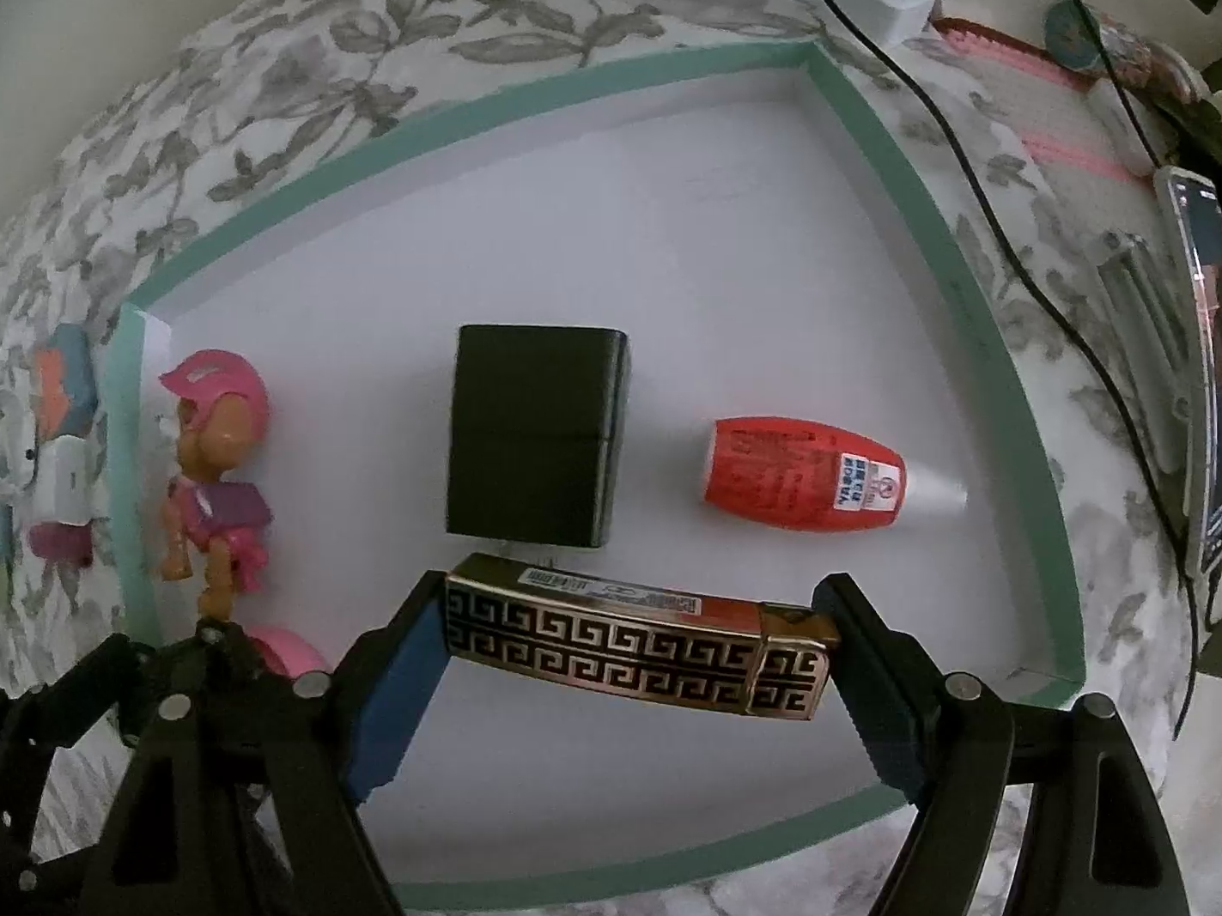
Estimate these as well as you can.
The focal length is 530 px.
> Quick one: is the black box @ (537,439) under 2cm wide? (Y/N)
N
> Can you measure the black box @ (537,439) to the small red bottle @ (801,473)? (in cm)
6.4cm
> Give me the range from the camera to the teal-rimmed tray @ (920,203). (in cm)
13.6cm
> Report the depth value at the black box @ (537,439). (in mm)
119mm
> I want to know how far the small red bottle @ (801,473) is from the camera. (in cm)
12.4cm
